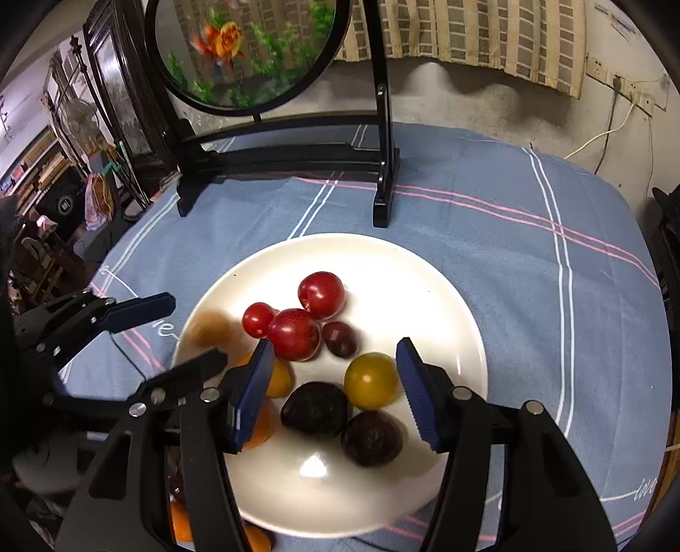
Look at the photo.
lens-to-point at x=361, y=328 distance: 0.217 metres
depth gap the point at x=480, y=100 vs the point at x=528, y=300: 0.428 metres
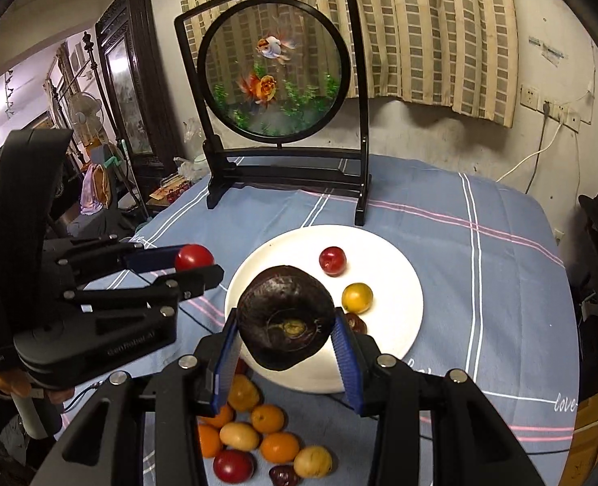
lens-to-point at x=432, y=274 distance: 0.330 metres
